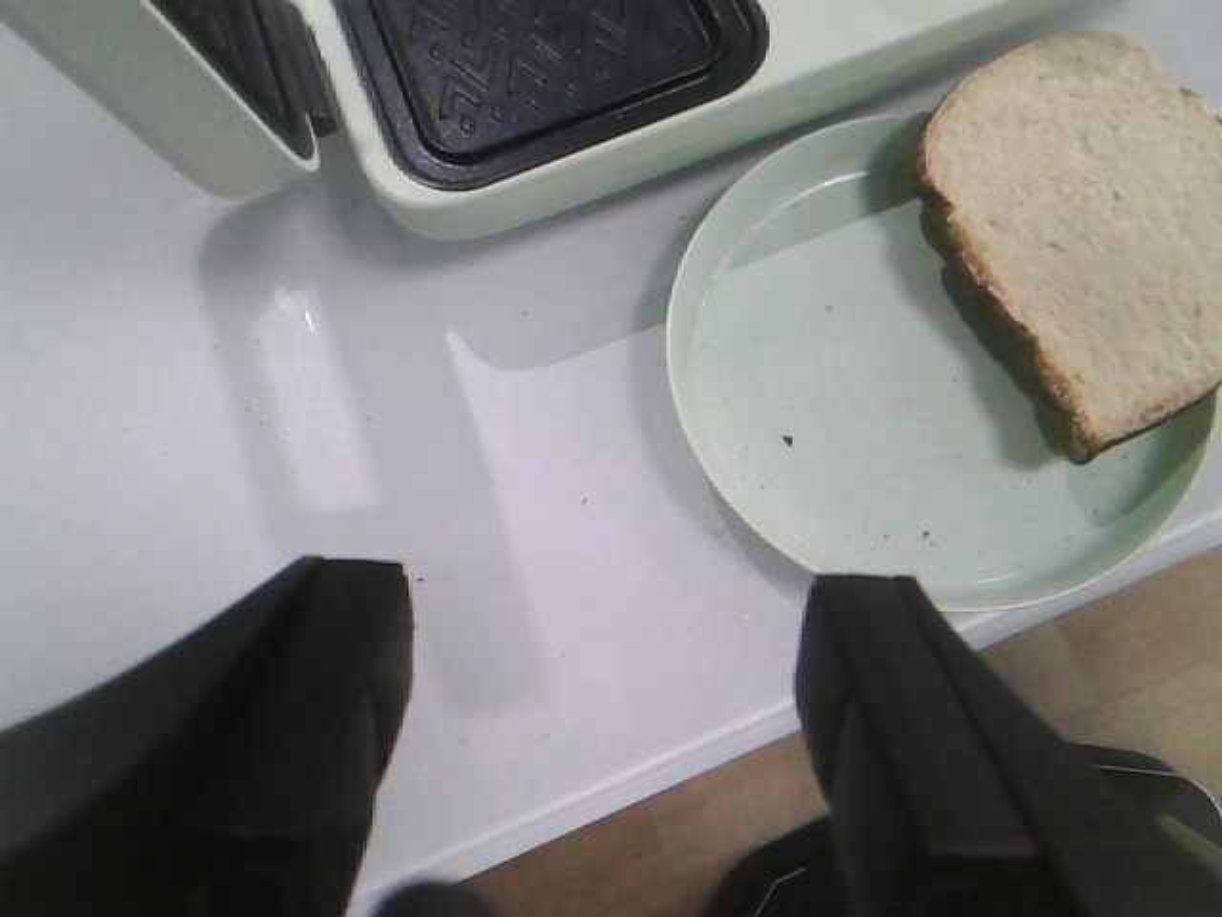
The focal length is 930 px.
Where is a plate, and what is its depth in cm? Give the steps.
Pixel: (850, 415)
Edges: (715, 204), (1098, 575)
Size in the image = √((1098 − 715)² + (575 − 204)²) = 533 px
Physical size ≈ 18.0 cm
Depth = focal length × physical size / size in the image = 930 × 18.0 / 533 = 31.4 cm
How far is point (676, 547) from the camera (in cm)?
32.7
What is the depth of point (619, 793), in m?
0.303
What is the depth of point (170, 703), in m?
0.078
